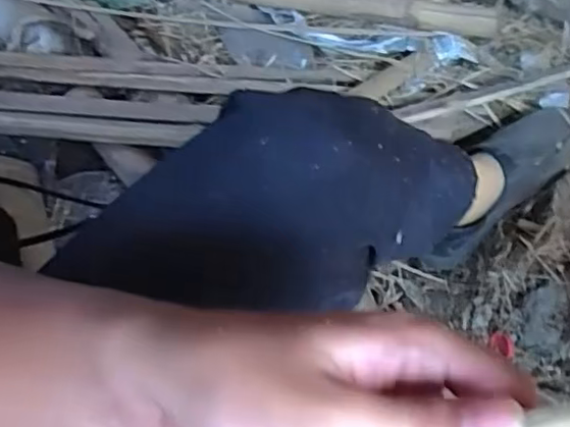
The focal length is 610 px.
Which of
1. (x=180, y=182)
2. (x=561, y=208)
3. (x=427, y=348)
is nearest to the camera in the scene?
(x=427, y=348)

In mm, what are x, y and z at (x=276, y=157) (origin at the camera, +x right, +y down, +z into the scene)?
(-2, -28, 316)

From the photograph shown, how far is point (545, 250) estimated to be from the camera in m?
0.67

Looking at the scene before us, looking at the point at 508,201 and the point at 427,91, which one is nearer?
the point at 508,201

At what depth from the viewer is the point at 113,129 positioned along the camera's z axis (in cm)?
82.0

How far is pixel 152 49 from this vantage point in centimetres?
98.1

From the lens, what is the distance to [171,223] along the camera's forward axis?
13.23 inches

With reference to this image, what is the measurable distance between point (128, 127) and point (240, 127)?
0.53 metres

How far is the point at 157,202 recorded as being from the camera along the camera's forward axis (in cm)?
34.3

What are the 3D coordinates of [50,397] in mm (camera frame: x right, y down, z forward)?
(-89, 73, 264)

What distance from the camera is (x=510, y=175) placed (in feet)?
2.29

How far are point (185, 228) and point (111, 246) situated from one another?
40 mm

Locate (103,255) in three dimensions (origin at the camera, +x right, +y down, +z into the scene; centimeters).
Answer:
(-9.0, 2.2, 34.0)

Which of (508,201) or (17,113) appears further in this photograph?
(17,113)

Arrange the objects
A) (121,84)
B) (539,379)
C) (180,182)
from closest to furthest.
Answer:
(180,182)
(539,379)
(121,84)

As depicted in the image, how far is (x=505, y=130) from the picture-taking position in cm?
74.7

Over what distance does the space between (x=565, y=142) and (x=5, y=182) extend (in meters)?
0.67

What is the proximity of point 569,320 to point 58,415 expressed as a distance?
1.866 ft

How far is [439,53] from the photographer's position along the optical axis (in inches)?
34.50

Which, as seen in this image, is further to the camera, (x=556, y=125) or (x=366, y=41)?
(x=366, y=41)

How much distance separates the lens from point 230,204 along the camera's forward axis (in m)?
0.33

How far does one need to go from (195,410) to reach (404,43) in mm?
823

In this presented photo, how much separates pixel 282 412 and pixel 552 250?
22.84 inches
